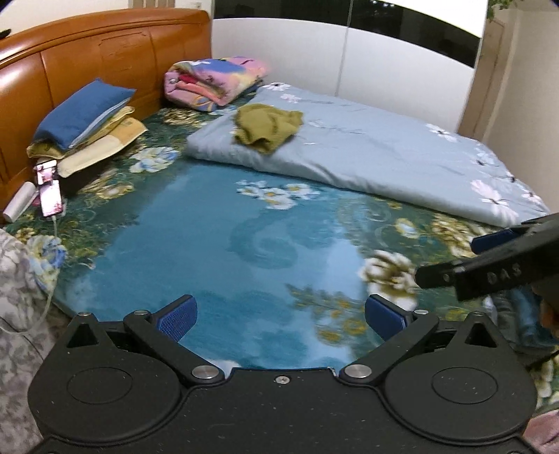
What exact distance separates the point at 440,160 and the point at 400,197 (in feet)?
1.309

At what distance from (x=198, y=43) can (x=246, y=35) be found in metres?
0.496

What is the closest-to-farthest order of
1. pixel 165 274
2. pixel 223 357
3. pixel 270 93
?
pixel 223 357
pixel 165 274
pixel 270 93

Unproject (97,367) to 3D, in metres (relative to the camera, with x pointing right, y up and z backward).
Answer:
(-0.052, -0.038, -0.052)

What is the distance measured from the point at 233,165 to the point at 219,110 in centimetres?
59.3

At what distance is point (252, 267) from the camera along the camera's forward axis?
1.730 ft

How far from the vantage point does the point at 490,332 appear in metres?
0.067

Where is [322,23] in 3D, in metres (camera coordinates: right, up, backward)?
(0.293, 1.528, -1.434)

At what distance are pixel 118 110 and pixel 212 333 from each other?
0.850 metres

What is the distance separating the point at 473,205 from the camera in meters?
0.703

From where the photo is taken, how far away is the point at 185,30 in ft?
3.820

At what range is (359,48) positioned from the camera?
1.501 m

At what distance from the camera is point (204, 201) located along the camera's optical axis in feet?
2.232

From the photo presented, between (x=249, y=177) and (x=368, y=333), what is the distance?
55.8 cm

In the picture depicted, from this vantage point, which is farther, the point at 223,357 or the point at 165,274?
the point at 165,274

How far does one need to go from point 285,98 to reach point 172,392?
1.524 m

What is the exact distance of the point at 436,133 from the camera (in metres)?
1.291

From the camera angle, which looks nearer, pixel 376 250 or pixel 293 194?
pixel 376 250

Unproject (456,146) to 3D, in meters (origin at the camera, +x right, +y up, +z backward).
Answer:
(0.984, 0.492, -1.189)

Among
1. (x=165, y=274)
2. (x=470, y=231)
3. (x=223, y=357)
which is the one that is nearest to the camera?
(x=223, y=357)

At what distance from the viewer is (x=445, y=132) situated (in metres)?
1.358

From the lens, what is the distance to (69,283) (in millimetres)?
427

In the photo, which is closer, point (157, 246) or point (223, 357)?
point (223, 357)
